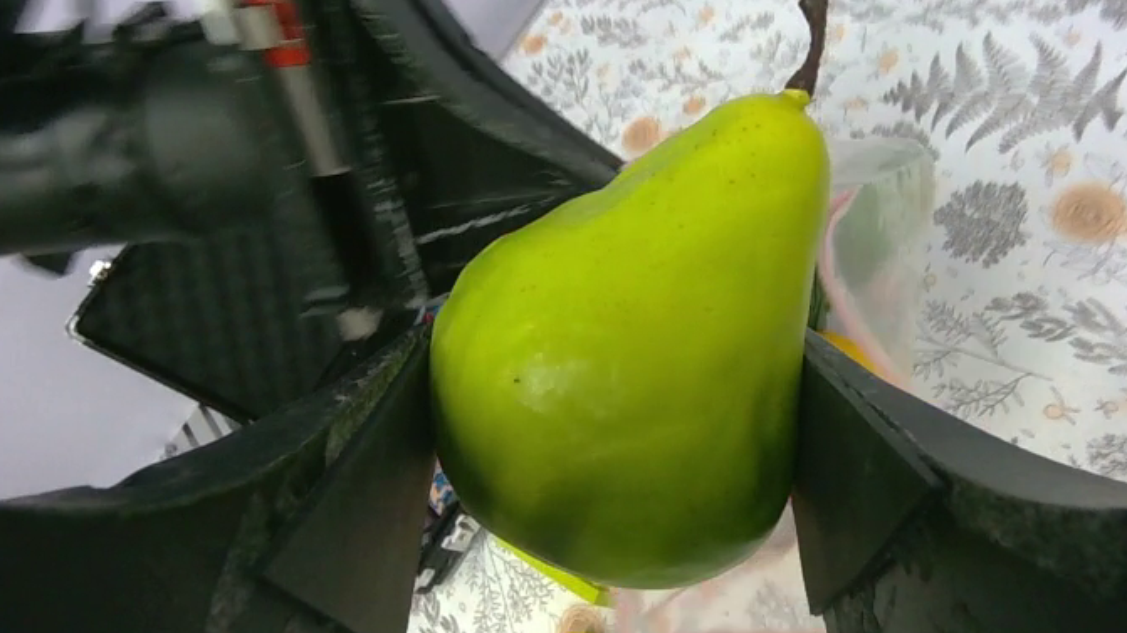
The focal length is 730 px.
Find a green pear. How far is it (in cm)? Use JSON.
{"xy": [637, 308], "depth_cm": 10.3}
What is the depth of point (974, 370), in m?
0.44
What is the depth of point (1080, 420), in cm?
40.2
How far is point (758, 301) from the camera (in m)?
0.11
